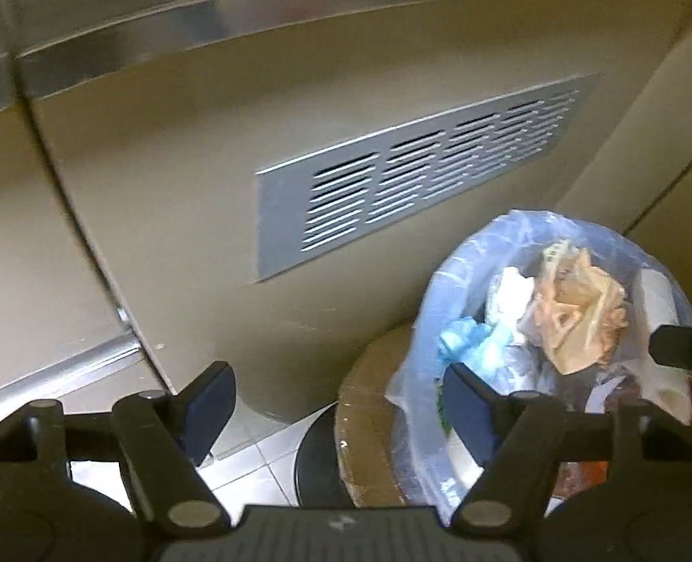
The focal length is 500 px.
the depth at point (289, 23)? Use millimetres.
124
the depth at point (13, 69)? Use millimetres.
86
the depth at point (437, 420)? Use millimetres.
254
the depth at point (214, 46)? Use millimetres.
117
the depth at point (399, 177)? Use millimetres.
239
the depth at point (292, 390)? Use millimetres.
475
